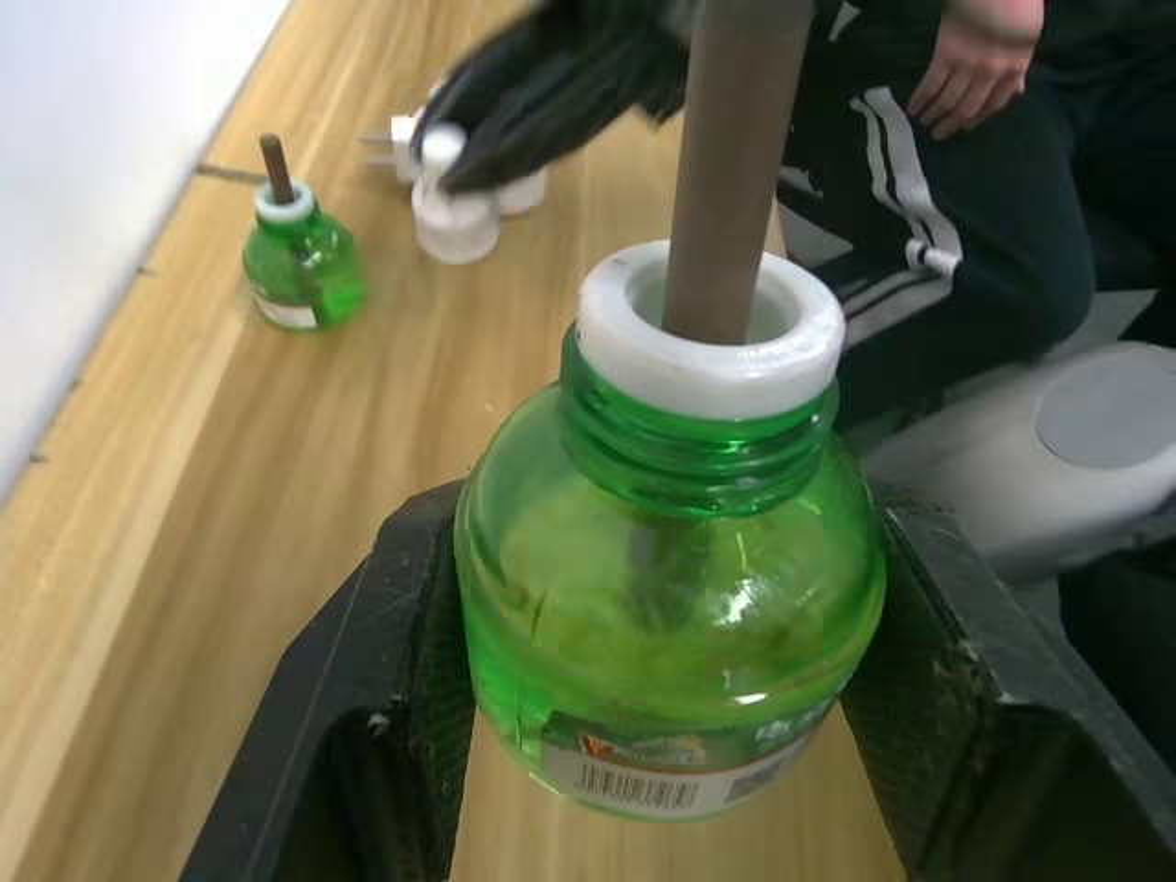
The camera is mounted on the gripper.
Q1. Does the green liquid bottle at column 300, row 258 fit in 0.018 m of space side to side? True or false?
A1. False.

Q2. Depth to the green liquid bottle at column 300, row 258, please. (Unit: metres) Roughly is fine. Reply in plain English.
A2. Around 0.26 m.

